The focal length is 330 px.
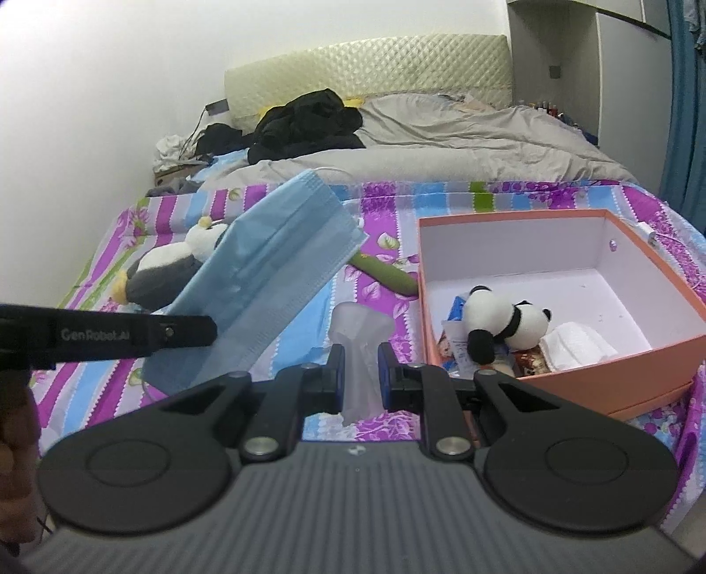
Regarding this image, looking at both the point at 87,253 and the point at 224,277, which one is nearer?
the point at 224,277

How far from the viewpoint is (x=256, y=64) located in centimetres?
173.7

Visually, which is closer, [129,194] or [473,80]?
[129,194]

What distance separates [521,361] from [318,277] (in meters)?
0.263

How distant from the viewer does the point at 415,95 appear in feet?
3.826

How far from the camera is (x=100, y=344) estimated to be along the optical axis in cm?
9.5

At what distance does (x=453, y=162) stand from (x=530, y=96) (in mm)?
1599

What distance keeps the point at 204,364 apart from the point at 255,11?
2.348 metres

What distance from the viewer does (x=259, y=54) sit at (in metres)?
1.747

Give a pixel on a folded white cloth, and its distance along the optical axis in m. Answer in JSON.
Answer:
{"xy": [574, 345], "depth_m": 0.314}

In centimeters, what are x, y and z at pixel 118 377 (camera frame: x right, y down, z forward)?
(-40.8, 17.4, 43.0)

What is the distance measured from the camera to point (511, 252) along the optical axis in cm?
49.8

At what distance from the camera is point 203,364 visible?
7.47 inches

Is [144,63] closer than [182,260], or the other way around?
[182,260]

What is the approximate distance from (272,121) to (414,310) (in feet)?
3.473

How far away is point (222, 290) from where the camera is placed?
0.194 metres

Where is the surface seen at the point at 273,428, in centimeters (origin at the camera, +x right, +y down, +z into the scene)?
(-1.9, 3.5, 6.8)

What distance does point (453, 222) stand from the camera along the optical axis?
0.482 metres
